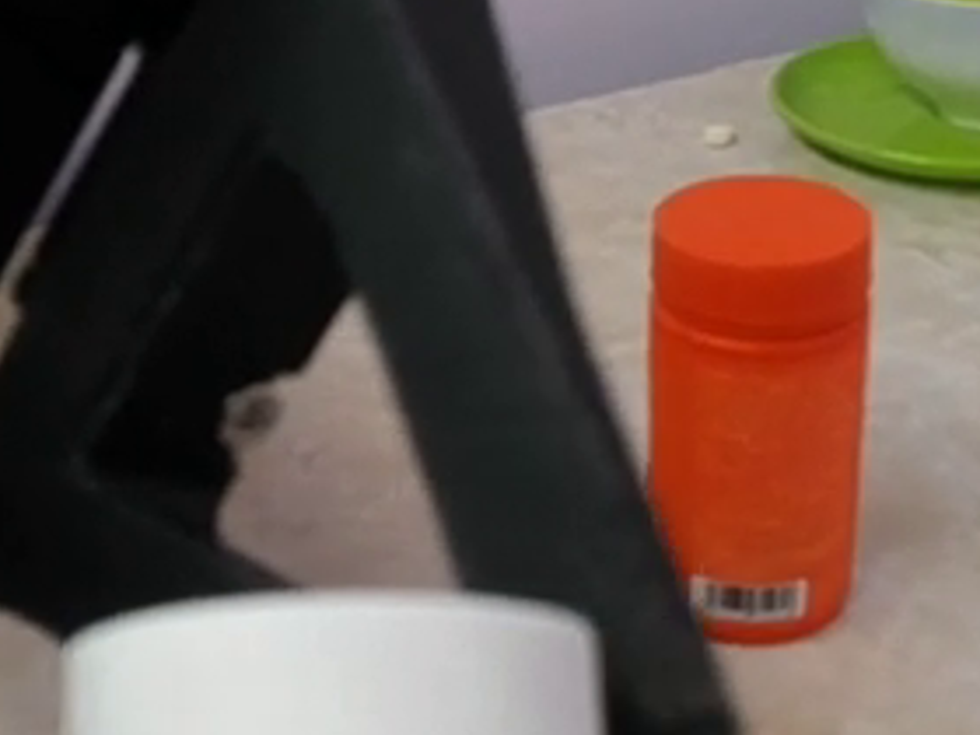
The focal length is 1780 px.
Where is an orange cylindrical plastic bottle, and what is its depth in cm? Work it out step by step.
Location: (761, 411)
Endpoints: (761, 176), (761, 645)
Size in the image = 645 - 176 = 469 px
Physical size ≈ 11.6 cm
Depth = focal length * physical size / size in the image = 1780 * 11.6 / 469 = 44.0 cm
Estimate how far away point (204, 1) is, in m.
0.138
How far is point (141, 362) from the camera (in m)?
0.139
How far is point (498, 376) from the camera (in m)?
0.109
